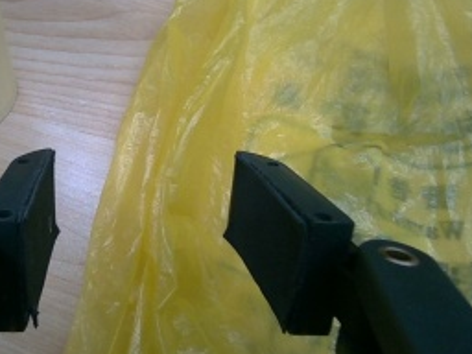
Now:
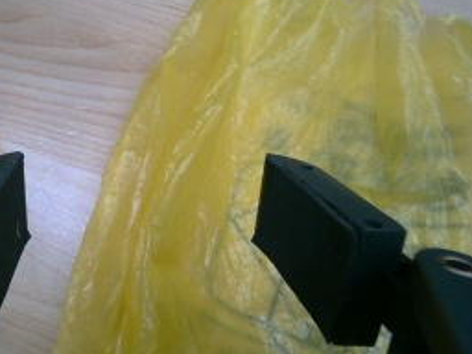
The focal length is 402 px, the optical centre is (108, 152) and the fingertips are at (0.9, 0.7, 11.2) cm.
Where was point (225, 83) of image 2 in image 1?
[232, 38]
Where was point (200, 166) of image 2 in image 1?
[210, 121]
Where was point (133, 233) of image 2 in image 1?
[149, 187]
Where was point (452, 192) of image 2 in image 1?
[469, 131]
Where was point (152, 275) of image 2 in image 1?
[169, 224]
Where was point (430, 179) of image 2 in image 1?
[446, 119]
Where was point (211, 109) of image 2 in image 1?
[219, 64]
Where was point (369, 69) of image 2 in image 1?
[379, 14]
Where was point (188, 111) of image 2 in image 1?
[197, 68]
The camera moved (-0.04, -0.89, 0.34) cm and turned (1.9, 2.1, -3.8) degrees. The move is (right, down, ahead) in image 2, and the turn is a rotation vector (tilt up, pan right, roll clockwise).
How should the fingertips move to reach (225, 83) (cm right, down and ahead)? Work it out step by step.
Match in image 1: (232, 38)
Lens distortion: small
Corrected for the turn = (232, 38) rotated by (-1.9, -2.1, 3.8) degrees = (222, 61)
Parallax in y = 61 − 83 = -22 px
Pixels from centre = 61 − 152 = -91 px
Depth = (focal length × move down − pixels from centre × move ahead) / parallax = (402 × (-0.89) − (-91) × 0.34) / (-22) = (-357.78 − (-30.94)) / (-22) = -326.84 / (-22) = 14.9 cm
Right of the camera = (x − centre x) × depth / focal length = (225 − 108) × 14.9 / 402 = 4.3 cm
Down from the camera = (y − centre y) × depth / focal length = (83 − 152) × 14.9 / 402 = -2.6 cm
From the fingertips = (right, down, depth) − fingertips = (4.3, -2.6, 14.9) − (0.9, 0.7, 11.2) = (3.4, -3.3, 3.7) cm
Between the fingers? no
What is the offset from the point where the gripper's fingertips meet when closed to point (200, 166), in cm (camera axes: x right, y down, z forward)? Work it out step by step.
Match in image 1: (210, 121)
Lens distortion: small
Corrected for the turn = (210, 121) rotated by (-1.9, -2.1, 3.8) degrees = (196, 141)
Parallax in y = 141 − 166 = -25 px
Pixels from centre = 141 − 152 = -11 px
Depth = (focal length × move down − pixels from centre × move ahead) / parallax = (402 × (-0.89) − (-11) × 0.34) / (-25) = (-357.78 − (-3.74)) / (-25) = -354.04 / (-25) = 14.2 cm
Right of the camera = (x − centre x) × depth / focal length = (200 − 108) × 14.2 / 402 = 3.2 cm
Down from the camera = (y − centre y) × depth / focal length = (166 − 152) × 14.2 / 402 = 0.5 cm
From the fingertips = (right, down, depth) − fingertips = (3.2, 0.5, 14.2) − (0.9, 0.7, 11.2) = (2.3, -0.2, 3.0) cm
Between the fingers? no
